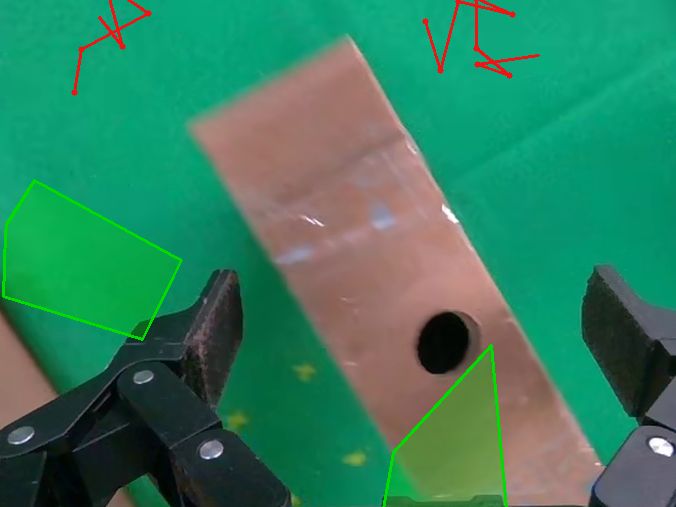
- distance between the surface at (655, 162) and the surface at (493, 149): 13.7 cm
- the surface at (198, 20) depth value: 36.7 cm
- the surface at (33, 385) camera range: 36.1 cm
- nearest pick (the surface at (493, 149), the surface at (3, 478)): The surface at (3, 478)
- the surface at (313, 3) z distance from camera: 37.3 cm
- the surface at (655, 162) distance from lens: 40.7 cm
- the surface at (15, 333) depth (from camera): 37.2 cm
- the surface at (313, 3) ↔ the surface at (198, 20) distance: 7.8 cm
